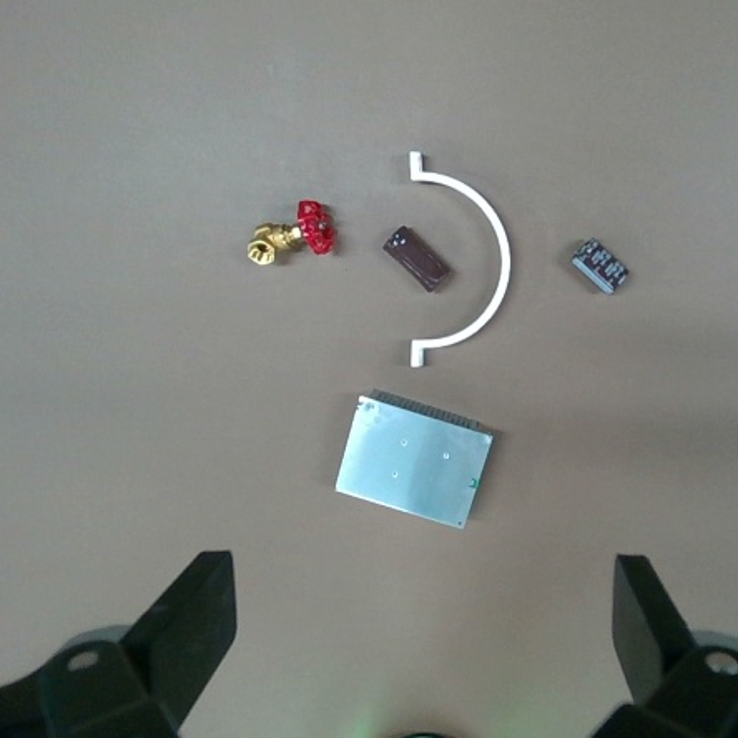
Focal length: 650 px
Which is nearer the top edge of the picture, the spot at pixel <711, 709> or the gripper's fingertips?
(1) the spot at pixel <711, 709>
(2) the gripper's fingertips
2
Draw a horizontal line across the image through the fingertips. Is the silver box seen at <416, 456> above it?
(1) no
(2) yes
2
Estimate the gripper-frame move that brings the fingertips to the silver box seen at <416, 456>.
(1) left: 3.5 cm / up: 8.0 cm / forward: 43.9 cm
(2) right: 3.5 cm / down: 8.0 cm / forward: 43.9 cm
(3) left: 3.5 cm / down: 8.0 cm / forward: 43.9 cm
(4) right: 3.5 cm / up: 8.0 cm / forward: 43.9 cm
3
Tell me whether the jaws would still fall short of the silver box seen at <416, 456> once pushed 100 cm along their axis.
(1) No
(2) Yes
1
